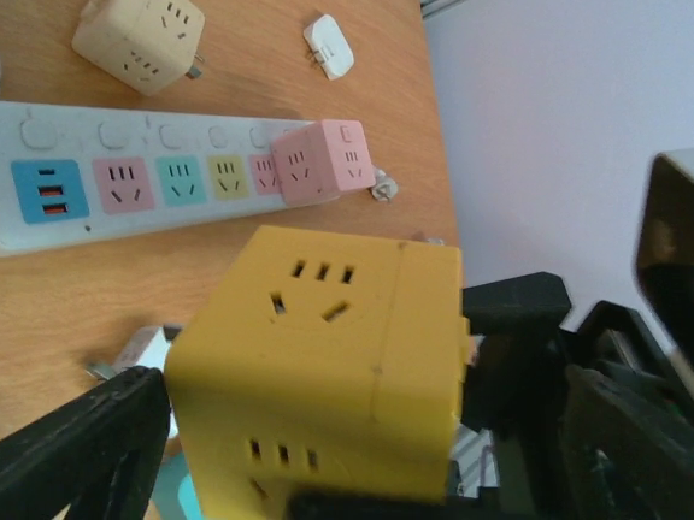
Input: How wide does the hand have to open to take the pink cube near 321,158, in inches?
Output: 3in.
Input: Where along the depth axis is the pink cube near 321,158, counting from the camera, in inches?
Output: 15in.
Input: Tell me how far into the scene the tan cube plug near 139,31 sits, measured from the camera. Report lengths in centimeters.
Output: 29cm.
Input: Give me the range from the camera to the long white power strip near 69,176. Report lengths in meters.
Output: 0.26m.
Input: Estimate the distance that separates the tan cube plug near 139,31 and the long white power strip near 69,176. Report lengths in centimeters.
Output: 10cm.
